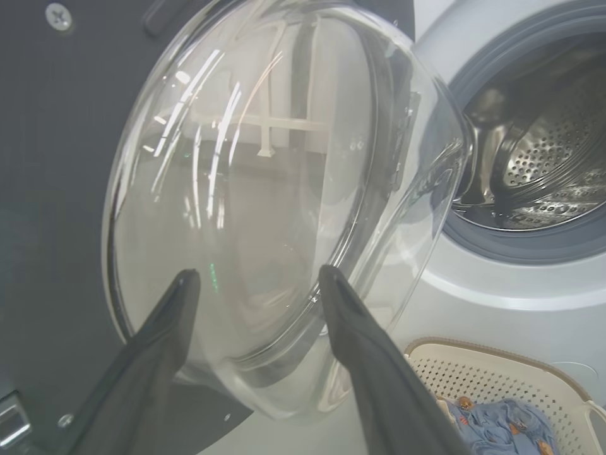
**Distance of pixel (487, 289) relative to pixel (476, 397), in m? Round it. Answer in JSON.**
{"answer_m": 0.21}

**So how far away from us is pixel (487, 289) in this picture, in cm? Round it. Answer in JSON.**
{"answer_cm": 51}

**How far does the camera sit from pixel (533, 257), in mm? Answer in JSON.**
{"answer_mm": 476}

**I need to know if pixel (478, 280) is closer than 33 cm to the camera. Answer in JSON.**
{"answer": false}

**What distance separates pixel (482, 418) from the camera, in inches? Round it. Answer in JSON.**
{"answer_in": 22}

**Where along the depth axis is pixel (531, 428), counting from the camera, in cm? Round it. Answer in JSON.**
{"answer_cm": 55}

